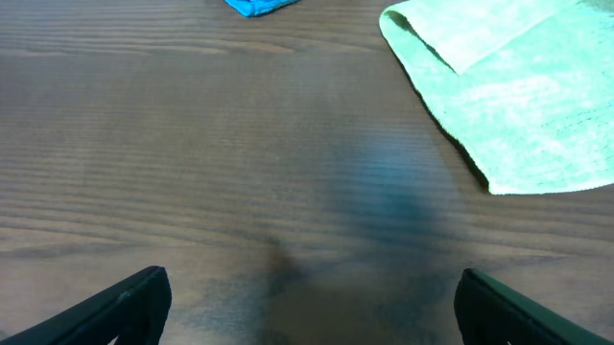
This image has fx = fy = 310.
pixel (381,263) camera depth:
7.2 inches
pixel (595,290) camera depth:
6.6 inches
pixel (298,191) camera depth:
8.2 inches
pixel (559,297) camera depth:
6.6 inches
